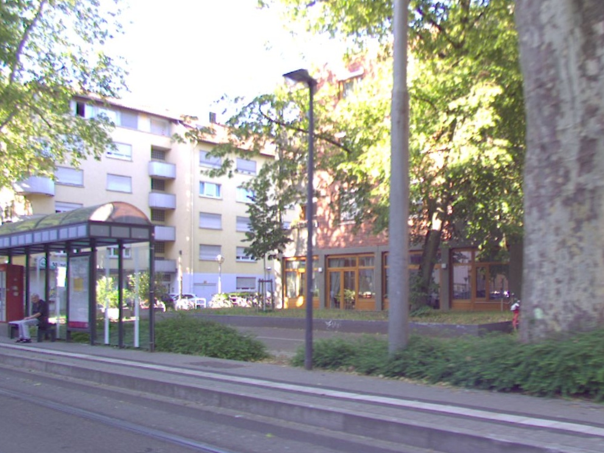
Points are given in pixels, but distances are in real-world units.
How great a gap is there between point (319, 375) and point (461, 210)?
15206 mm

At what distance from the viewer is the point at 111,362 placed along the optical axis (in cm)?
1080

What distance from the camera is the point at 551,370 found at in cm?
638

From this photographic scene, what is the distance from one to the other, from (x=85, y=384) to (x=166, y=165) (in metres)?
48.9

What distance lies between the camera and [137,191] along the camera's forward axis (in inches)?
2115

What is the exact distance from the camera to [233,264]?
56635 millimetres

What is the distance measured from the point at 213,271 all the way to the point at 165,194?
8.09 meters

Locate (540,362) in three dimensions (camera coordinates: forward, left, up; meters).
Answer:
(6.48, -2.65, -1.47)

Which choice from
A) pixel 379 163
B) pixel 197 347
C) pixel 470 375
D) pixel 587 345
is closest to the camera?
pixel 587 345

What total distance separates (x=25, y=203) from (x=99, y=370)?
142 ft

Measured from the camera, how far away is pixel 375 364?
866 cm

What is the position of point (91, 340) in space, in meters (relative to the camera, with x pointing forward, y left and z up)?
(14.43, 4.86, -2.59)

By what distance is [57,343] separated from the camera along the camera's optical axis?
1604cm

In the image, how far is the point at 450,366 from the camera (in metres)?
7.61

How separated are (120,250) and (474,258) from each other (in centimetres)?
1764

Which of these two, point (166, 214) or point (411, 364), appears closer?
point (411, 364)

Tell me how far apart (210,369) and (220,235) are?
46.4 metres

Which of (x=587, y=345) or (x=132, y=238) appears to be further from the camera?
(x=132, y=238)

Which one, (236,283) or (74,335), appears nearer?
(74,335)

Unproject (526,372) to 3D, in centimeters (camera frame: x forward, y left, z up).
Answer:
(645, -249, -157)

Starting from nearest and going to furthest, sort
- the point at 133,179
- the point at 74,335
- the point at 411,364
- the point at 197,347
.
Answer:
the point at 411,364
the point at 197,347
the point at 74,335
the point at 133,179

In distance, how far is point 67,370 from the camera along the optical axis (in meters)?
10.1

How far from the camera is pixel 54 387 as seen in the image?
9.77m
